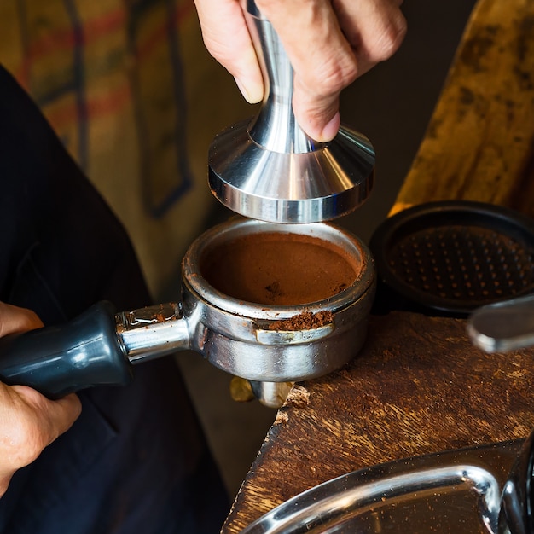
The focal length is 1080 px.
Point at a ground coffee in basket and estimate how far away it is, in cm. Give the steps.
Pixel: (279, 268)
Edge pixels: (200, 266), (357, 271)
Apparent span = √((357 − 200)² + (271 − 266)²) = 157 px
Physical span ≈ 6.0 cm
Depth = focal length × physical span ÷ apparent span = 1080 × 6.0 ÷ 157 = 41.3 cm
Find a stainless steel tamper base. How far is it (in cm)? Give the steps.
Pixel: (291, 177)
Edge pixels: (209, 174), (371, 179)
Apparent span = √((371 − 209)² + (179 − 174)²) = 162 px
Physical span ≈ 5.5 cm
Depth = focal length × physical span ÷ apparent span = 1080 × 5.5 ÷ 162 = 36.7 cm
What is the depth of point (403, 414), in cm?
40.8
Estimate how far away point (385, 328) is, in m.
0.446
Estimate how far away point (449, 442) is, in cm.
39.8
